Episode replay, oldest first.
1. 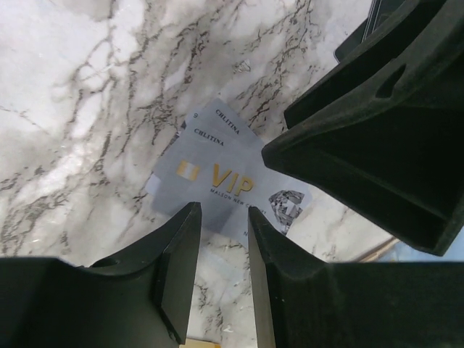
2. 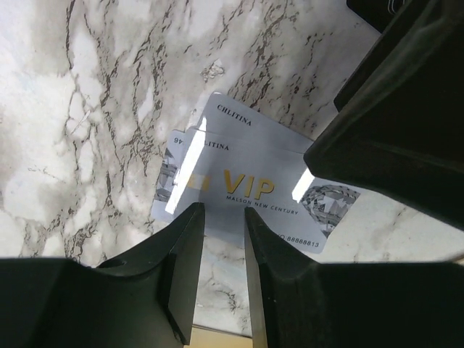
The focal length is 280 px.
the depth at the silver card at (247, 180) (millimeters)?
149 millimeters
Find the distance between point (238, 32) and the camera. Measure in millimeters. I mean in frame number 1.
156 millimeters
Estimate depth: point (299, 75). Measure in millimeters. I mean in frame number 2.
129 millimeters
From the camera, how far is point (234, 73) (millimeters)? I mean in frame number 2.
131 millimeters
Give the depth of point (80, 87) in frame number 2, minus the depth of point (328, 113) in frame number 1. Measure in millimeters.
43 millimeters
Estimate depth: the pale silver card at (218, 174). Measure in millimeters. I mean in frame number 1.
164 millimeters
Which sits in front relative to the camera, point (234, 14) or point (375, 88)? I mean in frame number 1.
point (375, 88)
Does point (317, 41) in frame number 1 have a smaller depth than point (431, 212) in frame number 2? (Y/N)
N
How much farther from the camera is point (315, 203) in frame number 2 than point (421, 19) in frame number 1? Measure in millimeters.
63 millimeters
